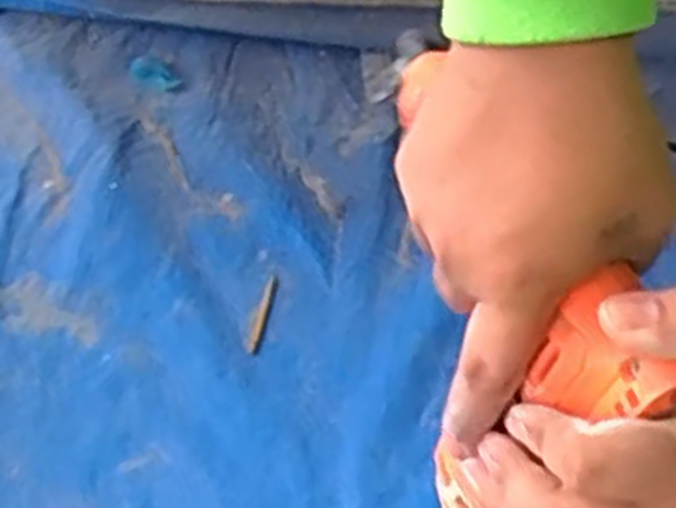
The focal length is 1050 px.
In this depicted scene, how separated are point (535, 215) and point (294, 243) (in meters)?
0.953

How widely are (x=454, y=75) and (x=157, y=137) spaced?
1102 mm

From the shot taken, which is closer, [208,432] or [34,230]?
[208,432]

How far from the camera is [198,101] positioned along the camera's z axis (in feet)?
4.892

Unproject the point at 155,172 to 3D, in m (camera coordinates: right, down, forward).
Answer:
(-0.245, -0.109, 1.401)

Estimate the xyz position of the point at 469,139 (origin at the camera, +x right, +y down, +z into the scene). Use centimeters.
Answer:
(4.5, -4.0, 37.1)

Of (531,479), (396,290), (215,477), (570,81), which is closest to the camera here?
(570,81)

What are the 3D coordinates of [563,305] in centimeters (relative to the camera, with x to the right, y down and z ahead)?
(7.9, 1.7, 39.4)

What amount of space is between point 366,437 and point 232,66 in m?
0.638

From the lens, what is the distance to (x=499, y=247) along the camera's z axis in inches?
14.84

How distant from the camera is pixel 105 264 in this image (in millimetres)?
1293

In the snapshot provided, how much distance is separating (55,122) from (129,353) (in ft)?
1.435

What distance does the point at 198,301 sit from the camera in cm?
125.5

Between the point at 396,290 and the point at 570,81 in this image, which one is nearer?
the point at 570,81

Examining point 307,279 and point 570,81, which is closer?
point 570,81

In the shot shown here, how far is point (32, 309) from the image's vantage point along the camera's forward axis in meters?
1.251

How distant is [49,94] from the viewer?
1510mm

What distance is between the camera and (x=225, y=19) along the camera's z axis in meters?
1.614

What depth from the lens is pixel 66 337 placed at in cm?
122.5

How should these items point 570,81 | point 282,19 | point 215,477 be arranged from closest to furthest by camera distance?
point 570,81
point 215,477
point 282,19

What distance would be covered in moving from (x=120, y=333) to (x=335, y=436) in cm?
28.2

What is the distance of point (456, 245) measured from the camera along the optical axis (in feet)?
1.271
